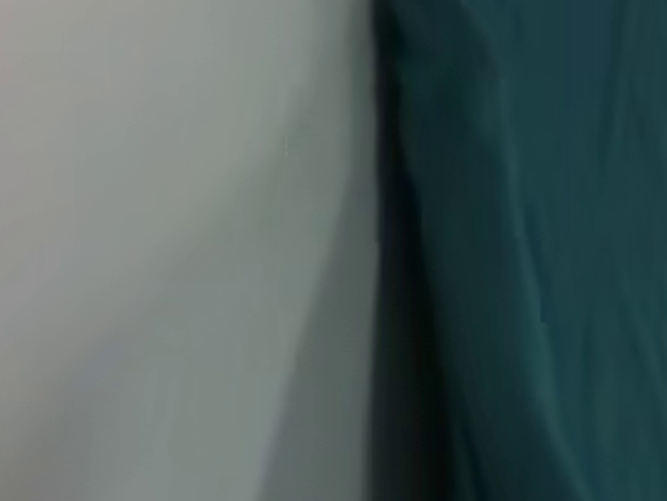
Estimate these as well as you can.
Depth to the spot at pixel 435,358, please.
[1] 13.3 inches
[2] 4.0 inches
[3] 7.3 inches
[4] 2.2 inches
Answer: 1
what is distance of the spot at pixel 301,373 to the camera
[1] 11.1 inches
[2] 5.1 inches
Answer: 1
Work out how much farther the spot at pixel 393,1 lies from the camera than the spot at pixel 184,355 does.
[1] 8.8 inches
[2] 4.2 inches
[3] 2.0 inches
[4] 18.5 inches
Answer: 2
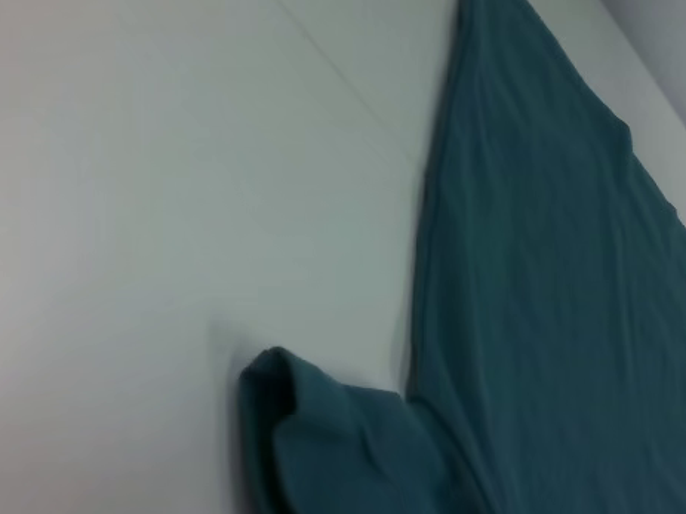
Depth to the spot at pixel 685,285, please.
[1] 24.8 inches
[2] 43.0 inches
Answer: 1
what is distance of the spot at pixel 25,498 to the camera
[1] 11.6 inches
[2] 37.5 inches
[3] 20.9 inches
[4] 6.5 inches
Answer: 4
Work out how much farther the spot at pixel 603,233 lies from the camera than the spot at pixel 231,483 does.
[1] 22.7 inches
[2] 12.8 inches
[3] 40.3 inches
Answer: 2
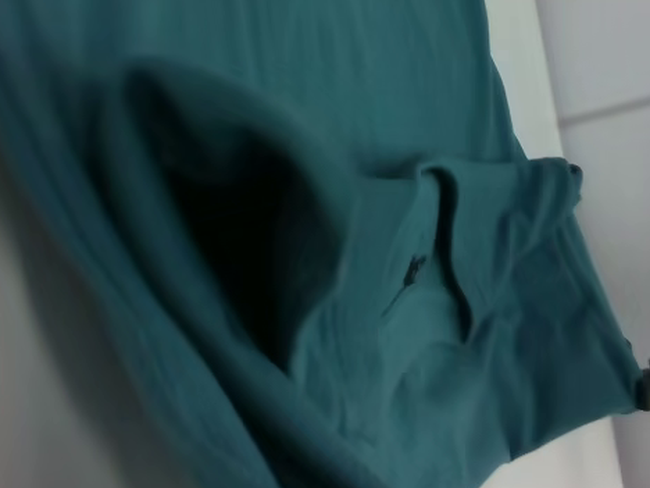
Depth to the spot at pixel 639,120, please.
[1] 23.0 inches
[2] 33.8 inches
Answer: 2
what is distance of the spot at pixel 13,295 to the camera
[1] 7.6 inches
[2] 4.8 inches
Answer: 1
